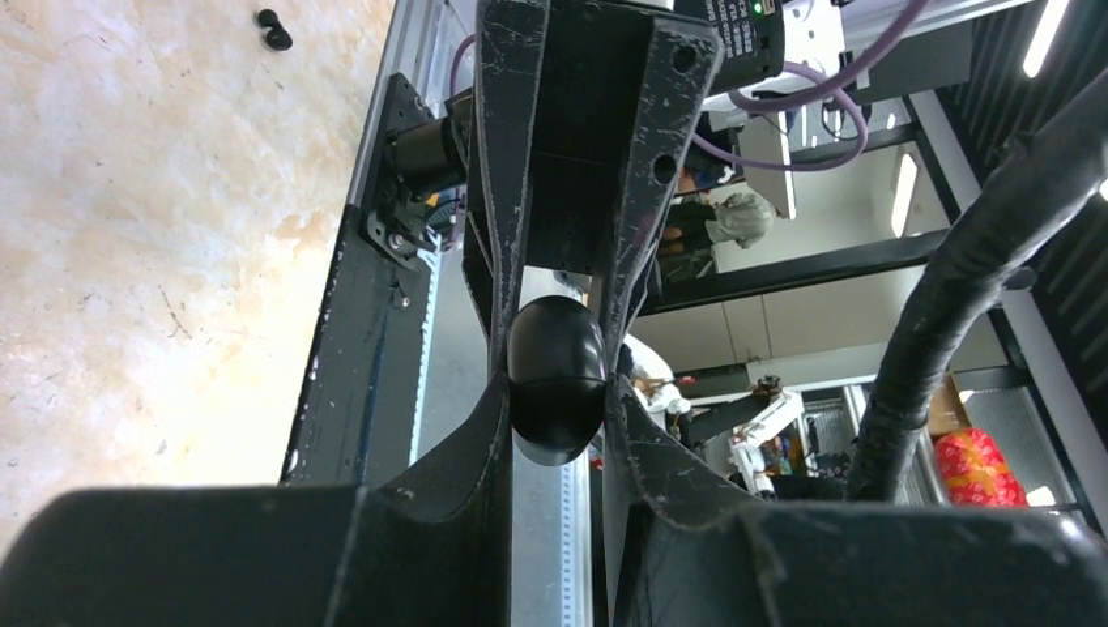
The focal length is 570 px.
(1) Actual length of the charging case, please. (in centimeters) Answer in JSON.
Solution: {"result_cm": 4.2}
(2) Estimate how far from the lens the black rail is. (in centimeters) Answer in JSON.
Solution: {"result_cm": 45.4}
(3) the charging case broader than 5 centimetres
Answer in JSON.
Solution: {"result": false}
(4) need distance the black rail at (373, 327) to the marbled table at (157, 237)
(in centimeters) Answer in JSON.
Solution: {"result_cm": 17.6}
